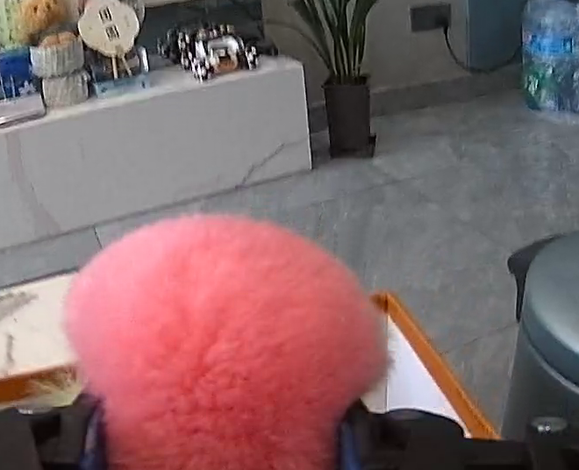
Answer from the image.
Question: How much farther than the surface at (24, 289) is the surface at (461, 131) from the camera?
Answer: Approximately 1.43 meters.

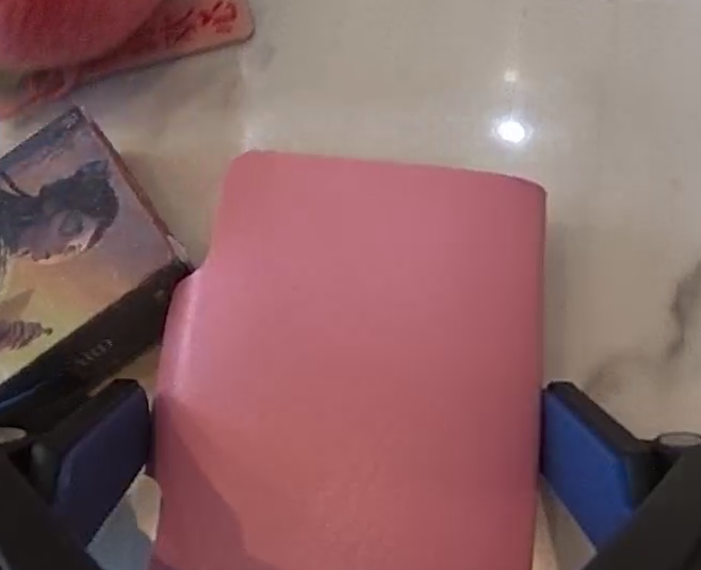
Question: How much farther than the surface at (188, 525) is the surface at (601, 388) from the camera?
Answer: Approximately 0.04 meters.

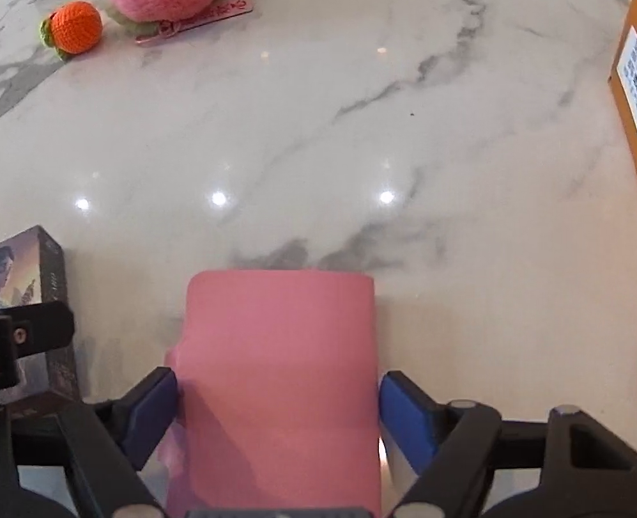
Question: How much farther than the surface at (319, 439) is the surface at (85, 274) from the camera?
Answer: Approximately 0.09 meters.

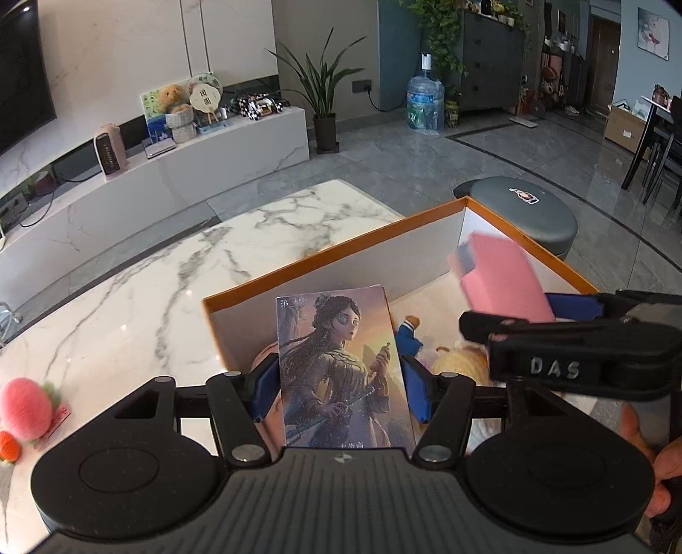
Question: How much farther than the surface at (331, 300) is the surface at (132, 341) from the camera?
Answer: Approximately 0.19 meters.

